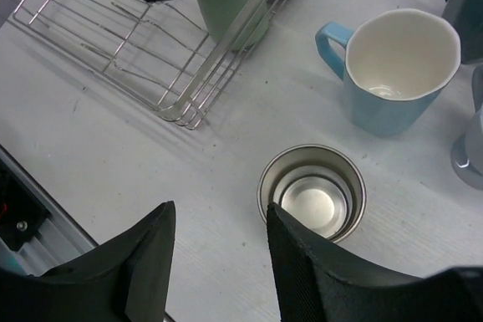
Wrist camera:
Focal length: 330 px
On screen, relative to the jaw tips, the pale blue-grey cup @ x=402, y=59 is higher.
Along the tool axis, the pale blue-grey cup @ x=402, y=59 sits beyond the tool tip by 6.6 inches.
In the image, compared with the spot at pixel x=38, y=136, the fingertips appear lower.
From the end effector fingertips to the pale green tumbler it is 9.9 inches.
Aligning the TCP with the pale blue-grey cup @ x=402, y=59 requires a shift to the right.
